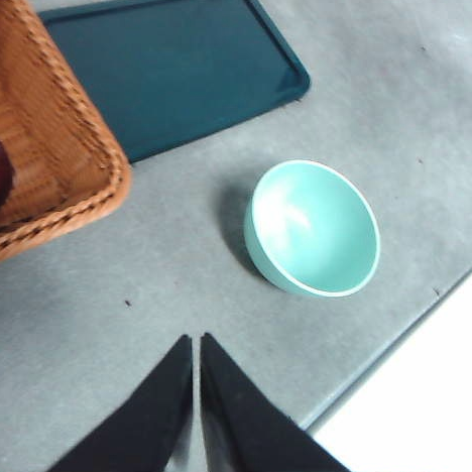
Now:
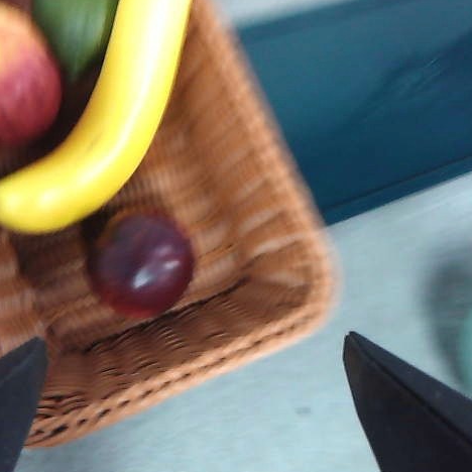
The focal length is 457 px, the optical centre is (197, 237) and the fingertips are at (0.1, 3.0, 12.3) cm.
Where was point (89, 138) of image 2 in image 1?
out of view
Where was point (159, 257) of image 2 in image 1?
out of view
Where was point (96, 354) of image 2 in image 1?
out of view
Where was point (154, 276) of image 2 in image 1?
out of view
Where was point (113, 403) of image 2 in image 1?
out of view
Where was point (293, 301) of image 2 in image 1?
[100, 187]
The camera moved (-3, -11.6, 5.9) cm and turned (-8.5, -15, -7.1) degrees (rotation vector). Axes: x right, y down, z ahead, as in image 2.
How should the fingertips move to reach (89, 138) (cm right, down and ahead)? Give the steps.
Same point in image 1: out of view, so can't triangulate
Estimated depth ≈ 25.9 cm
Right of the camera = (x − centre x) × depth / focal length = (89 − 197) × 25.9 / 457 = -6.1 cm
Down from the camera = (y − centre y) × depth / focal length = (138 − 237) × 25.9 / 457 = -5.6 cm
From the fingertips = (right, down, depth) − fingertips = (-6.1, -5.6, 25.9) − (0.1, 3.0, 12.3) = (-6.2, -8.6, 13.6) cm
Between the fingers? no
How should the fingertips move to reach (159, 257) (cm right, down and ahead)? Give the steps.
Same point in image 1: out of view, so can't triangulate
Estimated depth ≈ 22.9 cm
Right of the camera = (x − centre x) × depth / focal length = (159 − 197) × 22.9 / 457 = -1.9 cm
Down from the camera = (y − centre y) × depth / focal length = (257 − 237) × 22.9 / 457 = 1.0 cm
From the fingertips = (right, down, depth) − fingertips = (-1.9, 1.0, 22.9) − (0.1, 3.0, 12.3) = (-2.0, -2.0, 10.6) cm
Between the fingers? no
